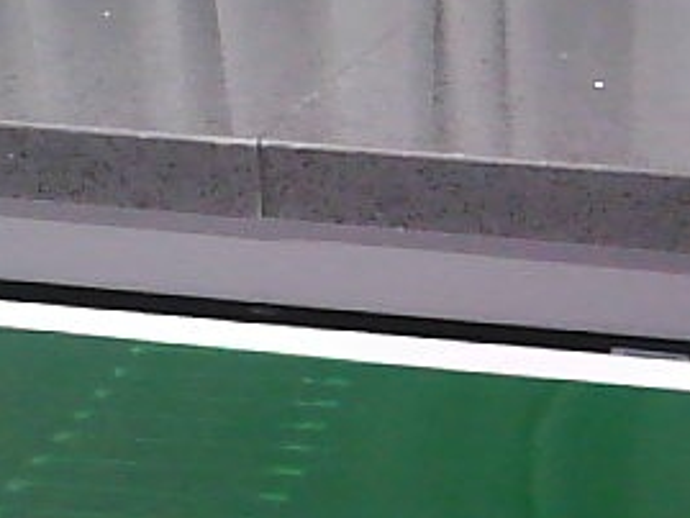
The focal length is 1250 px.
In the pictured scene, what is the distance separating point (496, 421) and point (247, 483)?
8.3cm

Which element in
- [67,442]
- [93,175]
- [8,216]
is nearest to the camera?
[67,442]

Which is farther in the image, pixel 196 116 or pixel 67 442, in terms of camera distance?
pixel 196 116

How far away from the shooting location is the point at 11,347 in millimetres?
464

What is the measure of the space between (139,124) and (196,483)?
0.30 meters

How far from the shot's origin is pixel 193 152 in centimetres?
62.1

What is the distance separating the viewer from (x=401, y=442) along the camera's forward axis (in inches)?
15.38

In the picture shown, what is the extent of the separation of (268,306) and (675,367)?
0.698 ft

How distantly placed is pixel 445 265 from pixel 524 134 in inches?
2.96

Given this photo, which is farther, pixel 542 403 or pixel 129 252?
pixel 129 252

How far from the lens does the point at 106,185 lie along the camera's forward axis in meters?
0.64

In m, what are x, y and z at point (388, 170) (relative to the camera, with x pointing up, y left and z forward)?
(0.041, -0.021, 0.597)

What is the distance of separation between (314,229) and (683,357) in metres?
0.19

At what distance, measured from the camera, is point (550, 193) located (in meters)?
0.58

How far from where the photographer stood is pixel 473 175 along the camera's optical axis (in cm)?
58.6

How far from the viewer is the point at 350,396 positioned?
1.381ft

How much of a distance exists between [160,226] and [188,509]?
0.32m

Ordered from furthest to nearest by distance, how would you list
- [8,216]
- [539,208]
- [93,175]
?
[8,216] → [93,175] → [539,208]

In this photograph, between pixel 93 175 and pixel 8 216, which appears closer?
pixel 93 175

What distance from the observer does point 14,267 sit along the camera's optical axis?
69.4 cm

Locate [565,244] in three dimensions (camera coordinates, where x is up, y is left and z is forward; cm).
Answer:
(0.7, -10.6, 59.9)

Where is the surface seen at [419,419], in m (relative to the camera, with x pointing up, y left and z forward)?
(-0.052, -0.024, 0.404)

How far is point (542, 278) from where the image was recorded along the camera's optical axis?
0.61m
